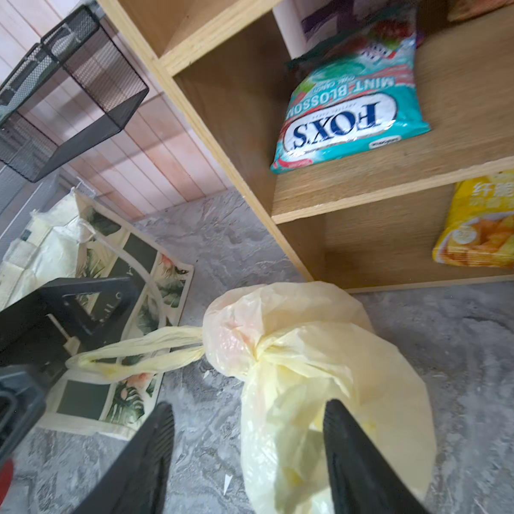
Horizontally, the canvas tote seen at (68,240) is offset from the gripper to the left.
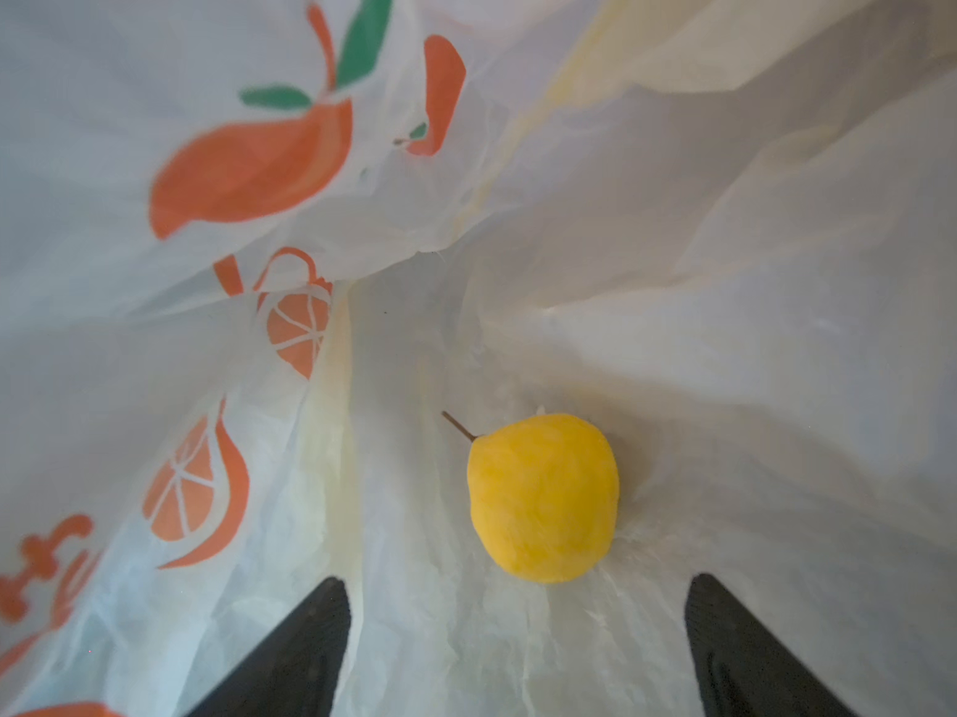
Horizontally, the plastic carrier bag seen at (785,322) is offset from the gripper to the right.
